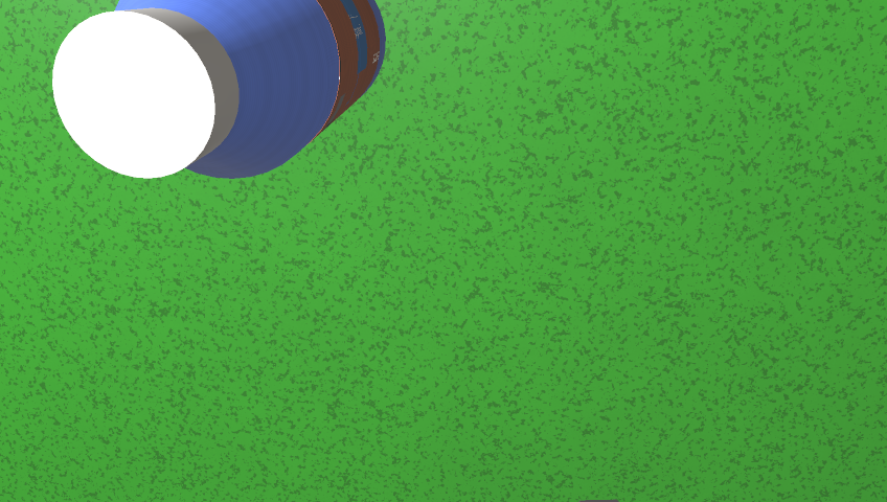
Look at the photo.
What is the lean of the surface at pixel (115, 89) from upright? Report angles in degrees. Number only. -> 90
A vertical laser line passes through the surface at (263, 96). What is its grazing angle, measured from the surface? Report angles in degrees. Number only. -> 26
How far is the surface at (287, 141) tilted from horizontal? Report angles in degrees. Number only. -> 64
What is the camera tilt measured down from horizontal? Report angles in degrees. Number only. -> 69
